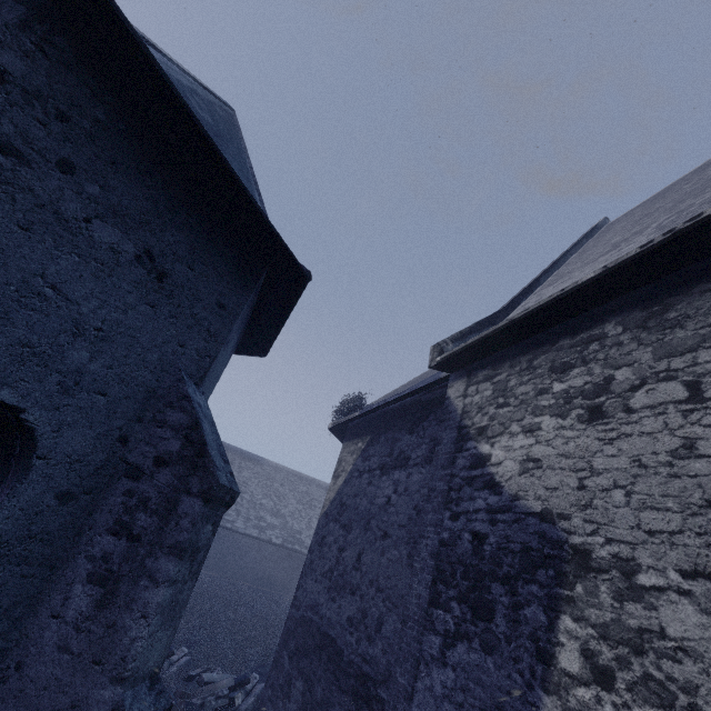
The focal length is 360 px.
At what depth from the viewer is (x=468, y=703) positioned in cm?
317

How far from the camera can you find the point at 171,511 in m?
3.58

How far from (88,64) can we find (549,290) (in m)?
6.99

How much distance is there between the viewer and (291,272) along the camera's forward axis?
5578 millimetres

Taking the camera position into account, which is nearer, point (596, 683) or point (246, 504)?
point (596, 683)

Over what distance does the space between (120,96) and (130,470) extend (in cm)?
394

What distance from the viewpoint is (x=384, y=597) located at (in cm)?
600

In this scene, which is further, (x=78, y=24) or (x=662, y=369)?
(x=78, y=24)

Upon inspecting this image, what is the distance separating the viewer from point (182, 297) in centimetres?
439

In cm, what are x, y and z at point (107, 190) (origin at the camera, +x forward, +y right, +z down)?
(365, -255, -169)

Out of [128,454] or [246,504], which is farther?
[246,504]

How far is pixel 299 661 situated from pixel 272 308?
737cm

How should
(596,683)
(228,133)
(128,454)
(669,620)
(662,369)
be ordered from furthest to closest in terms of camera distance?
(228,133)
(128,454)
(662,369)
(596,683)
(669,620)

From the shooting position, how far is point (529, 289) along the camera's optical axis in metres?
7.48

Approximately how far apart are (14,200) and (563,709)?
5.86m

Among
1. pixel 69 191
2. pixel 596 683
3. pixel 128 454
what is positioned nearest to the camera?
pixel 596 683

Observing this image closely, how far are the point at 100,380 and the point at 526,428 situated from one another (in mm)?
4574

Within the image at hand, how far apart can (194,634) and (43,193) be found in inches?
539

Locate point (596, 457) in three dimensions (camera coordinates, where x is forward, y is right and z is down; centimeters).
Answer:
(315, 213, 90)

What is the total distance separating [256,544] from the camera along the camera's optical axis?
26.0 meters

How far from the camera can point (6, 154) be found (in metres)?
2.98

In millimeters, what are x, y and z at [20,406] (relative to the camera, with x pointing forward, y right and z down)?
(3094, -2915, 440)

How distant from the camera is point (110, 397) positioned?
3709mm
